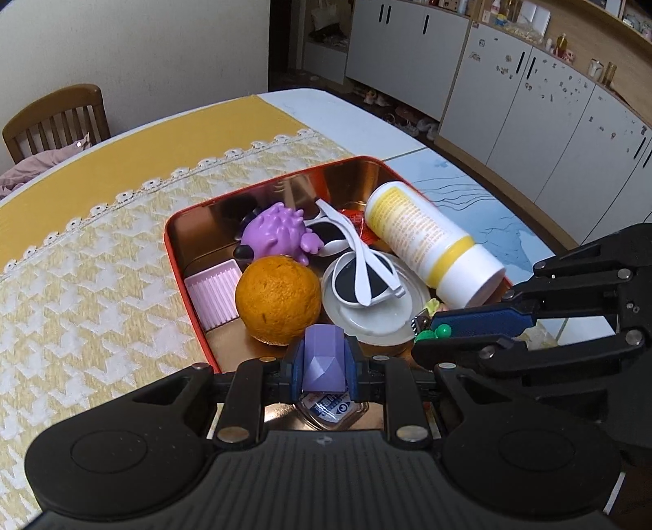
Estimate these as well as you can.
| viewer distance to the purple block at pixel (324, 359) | 5.7 in |
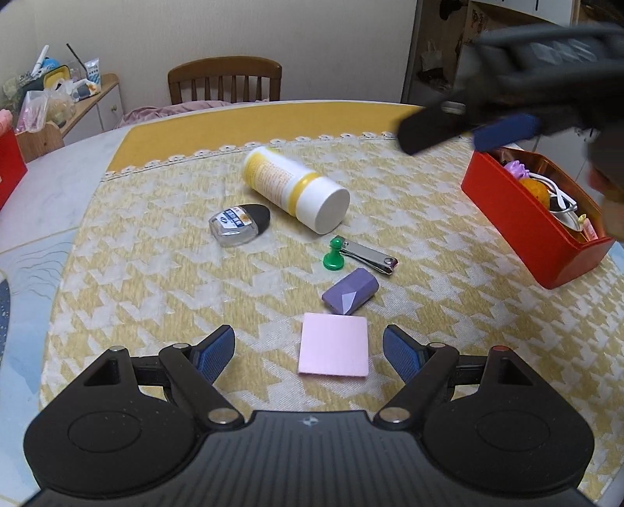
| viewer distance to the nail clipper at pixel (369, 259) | 8.8 in |
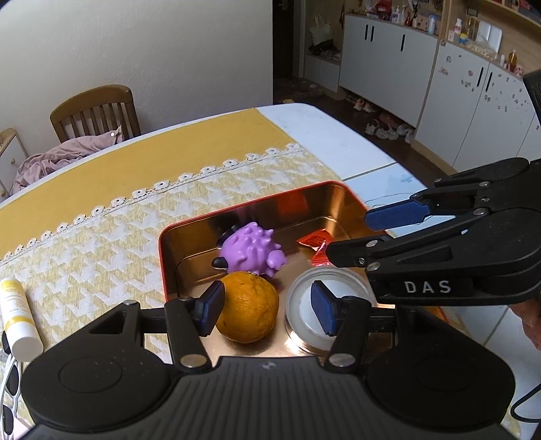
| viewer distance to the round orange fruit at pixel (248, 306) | 6.4 in |
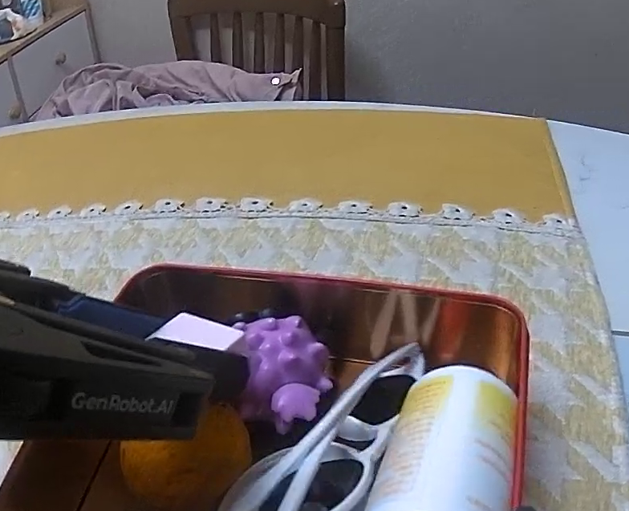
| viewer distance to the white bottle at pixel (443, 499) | 5.3 in |
